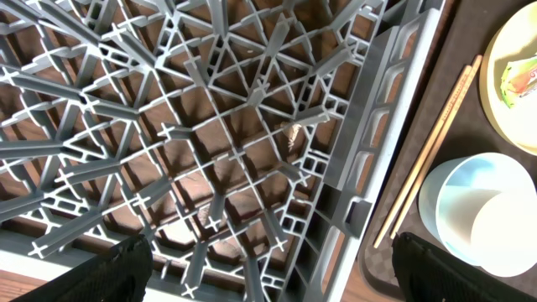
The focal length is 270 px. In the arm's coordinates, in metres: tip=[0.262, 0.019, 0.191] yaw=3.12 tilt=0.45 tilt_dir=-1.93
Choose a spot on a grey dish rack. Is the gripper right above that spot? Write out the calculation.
Grey dish rack: at (344, 170)
Going straight down, the gripper lands at: (239, 177)
Offset right in the image ≈ 0.096 m
Offset up in the image ≈ 0.012 m
Image right, in the arm's axes = (cos(yaw), sin(yaw)) = (cos(3.12), sin(3.12)) = (-1.000, 0.022)
Image up, in the arm's axes = (-sin(yaw), cos(yaw)) = (-0.022, -1.000)
Move = offset right × image right + offset up × image up = 0.096 × (-1.000, 0.022) + 0.012 × (-0.022, -1.000) = (-0.096, -0.010) m
New position = tip + move = (0.262, 0.019) + (-0.096, -0.010) = (0.166, 0.009) m
Distance to move = √((-0.096)² + (-0.010)²) = 0.097 m
Lined up (within 0.02 m)? 0.097 ≥ 0.02, so no
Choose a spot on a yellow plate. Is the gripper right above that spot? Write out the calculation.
Yellow plate: at (512, 47)
Going straight down, the gripper lands at: (239, 177)
Offset right in the image ≈ 0.318 m
Offset up in the image ≈ 0.154 m
Image right, in the arm's axes = (cos(yaw), sin(yaw)) = (cos(3.12), sin(3.12)) = (-1.000, 0.022)
Image up, in the arm's axes = (-sin(yaw), cos(yaw)) = (-0.022, -1.000)
Move = offset right × image right + offset up × image up = 0.318 × (-1.000, 0.022) + 0.154 × (-0.022, -1.000) = (-0.321, -0.147) m
New position = tip + move = (0.262, 0.019) + (-0.321, -0.147) = (-0.059, -0.128) m
Distance to move = √((-0.321)² + (-0.147)²) = 0.353 m
Lined up (within 0.02 m)? 0.353 ≥ 0.02, so no
